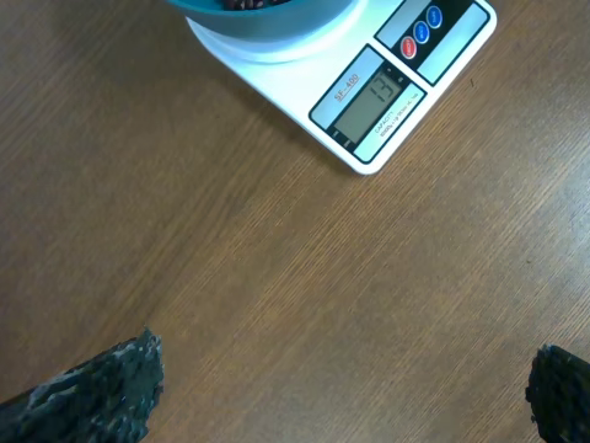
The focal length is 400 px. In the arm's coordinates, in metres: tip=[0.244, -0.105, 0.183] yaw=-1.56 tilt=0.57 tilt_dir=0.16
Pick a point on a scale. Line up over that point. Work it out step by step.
Scale: pixel (355, 78)
Going straight down, the gripper lands at: (376, 297)
Error right in the image ≈ -0.014 m
Error up in the image ≈ 0.155 m
Image right, in the arm's axes = (cos(yaw), sin(yaw)) = (cos(-1.56), sin(-1.56)) = (0.011, -1.000)
Image up, in the arm's axes = (-sin(yaw), cos(yaw)) = (1.000, 0.011)
Move = error right * image right + error up * image up = -0.014 * (0.011, -1.000) + 0.155 * (1.000, 0.011) = (0.155, 0.016) m
Target = tip + move = (0.244, -0.105) + (0.155, 0.016) = (0.399, -0.089) m
Distance to move = sqrt(0.155^2 + 0.016^2) = 0.156 m
Already lined up (within 0.02 m)? 0.156 >= 0.02, so no
